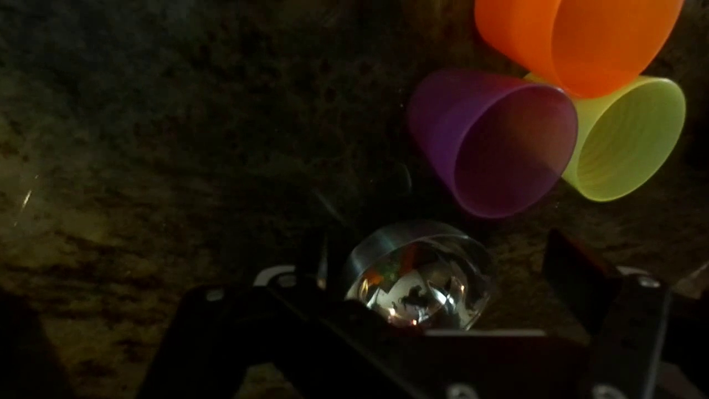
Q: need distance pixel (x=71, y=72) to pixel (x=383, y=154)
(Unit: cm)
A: 18.5
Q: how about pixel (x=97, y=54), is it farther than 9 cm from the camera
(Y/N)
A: Y
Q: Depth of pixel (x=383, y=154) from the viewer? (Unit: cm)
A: 28.7
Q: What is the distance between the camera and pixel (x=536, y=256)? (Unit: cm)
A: 40.0
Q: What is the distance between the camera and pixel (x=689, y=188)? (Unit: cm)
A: 41.5
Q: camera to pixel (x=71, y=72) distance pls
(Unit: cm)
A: 20.6
